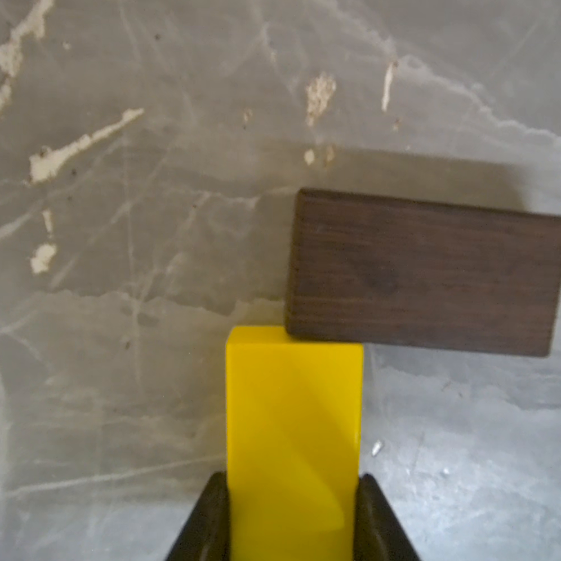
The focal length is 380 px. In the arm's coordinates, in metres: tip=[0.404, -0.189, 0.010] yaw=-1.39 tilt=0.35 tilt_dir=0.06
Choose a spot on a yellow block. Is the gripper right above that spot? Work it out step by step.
Yellow block: pixel (291, 462)
Where the gripper would land: (285, 494)
Offset right in the image: about 0.001 m
Offset up in the image: about 0.014 m
Image right, in the arm's axes = (cos(yaw), sin(yaw)) = (cos(-1.39), sin(-1.39)) = (0.180, -0.984)
Image up, in the arm's axes = (-sin(yaw), cos(yaw)) = (0.984, 0.180)
Move = offset right * image right + offset up * image up = 0.001 * (0.180, -0.984) + 0.014 * (0.984, 0.180) = (0.014, 0.002) m
Goal = tip + move = (0.404, -0.189) + (0.014, 0.002) = (0.418, -0.187) m
Distance to move = sqrt(0.014^2 + 0.002^2) = 0.014 m
Lined up (within 0.02 m)? 0.014 < 0.02, so yes
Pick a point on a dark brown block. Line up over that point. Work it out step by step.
Dark brown block: pixel (426, 272)
Where the gripper would land: (285, 494)
Offset right in the image: about 0.029 m
Offset up in the image: about 0.054 m
Image right, in the arm's axes = (cos(yaw), sin(yaw)) = (cos(-1.39), sin(-1.39)) = (0.180, -0.984)
Image up, in the arm's axes = (-sin(yaw), cos(yaw)) = (0.984, 0.180)
Move = offset right * image right + offset up * image up = 0.029 * (0.180, -0.984) + 0.054 * (0.984, 0.180) = (0.058, -0.019) m
Goal = tip + move = (0.404, -0.189) + (0.058, -0.019) = (0.462, -0.208) m
Distance to move = sqrt(0.058^2 + (-0.019)^2) = 0.061 m
Lined up to begin with (within 0.02 m)? 0.061 >= 0.02, so no
